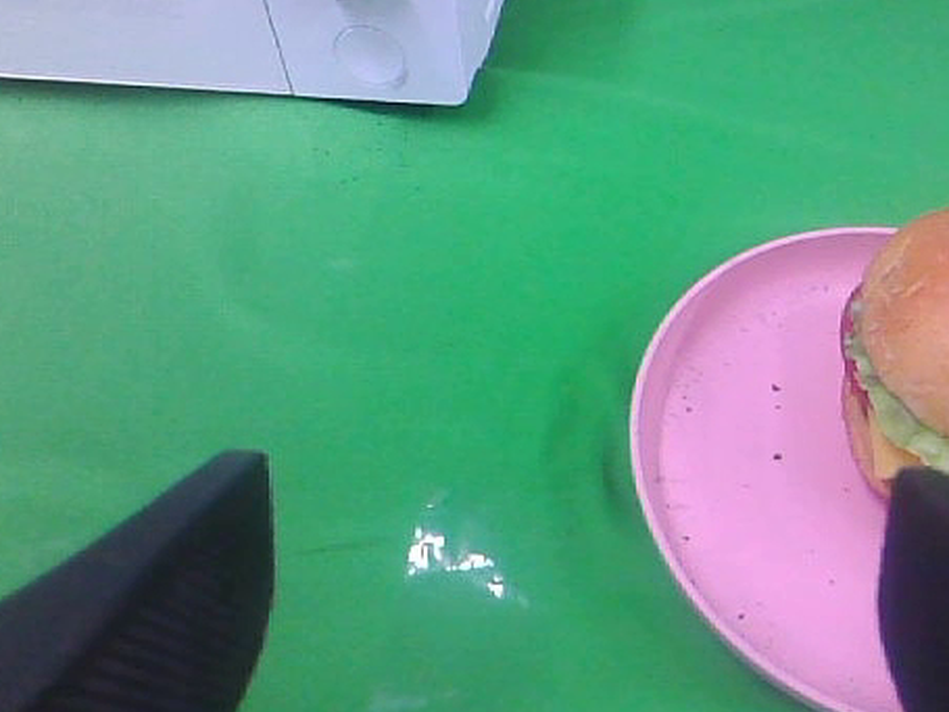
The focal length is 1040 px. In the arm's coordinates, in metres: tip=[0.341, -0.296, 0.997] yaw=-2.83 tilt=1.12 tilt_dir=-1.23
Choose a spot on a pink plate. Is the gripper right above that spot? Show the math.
Pink plate: pixel (753, 466)
Going straight down, the gripper lands: below the picture
Gap right in the picture: about 0.065 m
Gap up in the picture: about 0.168 m
Picture right, in the arm's axes = (cos(yaw), sin(yaw)) = (cos(-2.83), sin(-2.83)) = (-0.952, -0.307)
Picture up, in the arm's axes = (-sin(yaw), cos(yaw)) = (0.307, -0.952)
Move = gap right * picture right + gap up * picture up = 0.065 * (-0.952, -0.307) + 0.168 * (0.307, -0.952) = (-0.010, -0.180) m
New position = tip + move = (0.341, -0.296) + (-0.010, -0.180) = (0.331, -0.476) m
Distance to move = sqrt((-0.010)^2 + (-0.180)^2) = 0.180 m
Lined up (within 0.02 m)? 0.180 >= 0.02, so no
